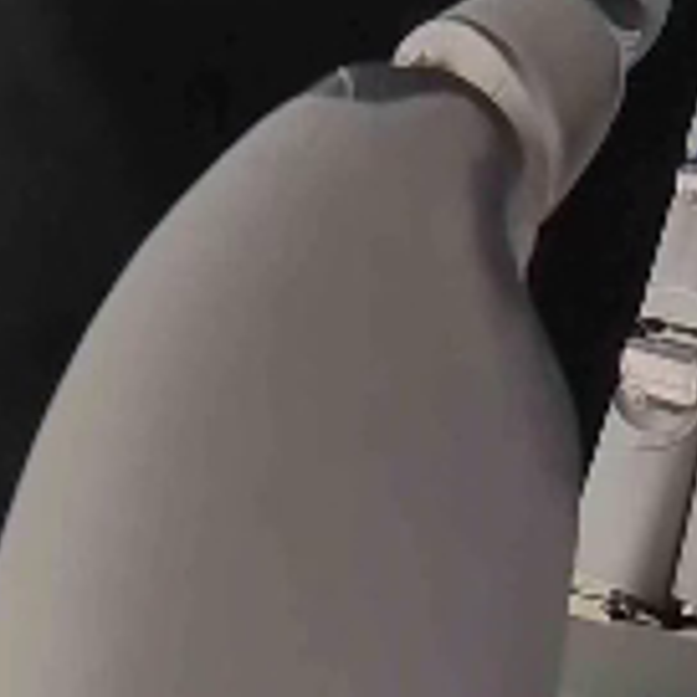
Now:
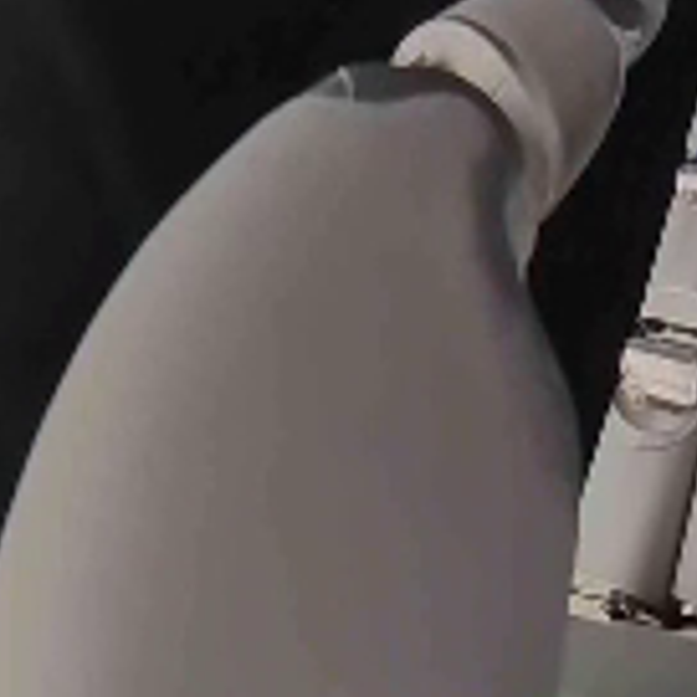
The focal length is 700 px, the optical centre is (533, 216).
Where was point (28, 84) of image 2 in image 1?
[23, 127]
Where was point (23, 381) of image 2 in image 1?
[17, 430]
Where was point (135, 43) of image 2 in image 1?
[131, 89]
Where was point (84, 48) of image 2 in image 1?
[80, 93]
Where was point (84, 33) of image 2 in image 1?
[80, 77]
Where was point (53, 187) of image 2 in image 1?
[48, 233]
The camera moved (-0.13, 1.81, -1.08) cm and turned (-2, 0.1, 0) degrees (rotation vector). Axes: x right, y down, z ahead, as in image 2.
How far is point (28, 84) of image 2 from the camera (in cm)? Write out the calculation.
Match in image 1: (23, 127)
Lens distortion: too large to triangulate
Estimated depth ≈ 72.3 cm
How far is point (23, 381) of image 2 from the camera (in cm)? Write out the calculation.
Match in image 1: (17, 430)
Lens distortion: too large to triangulate
Estimated depth ≈ 63.5 cm
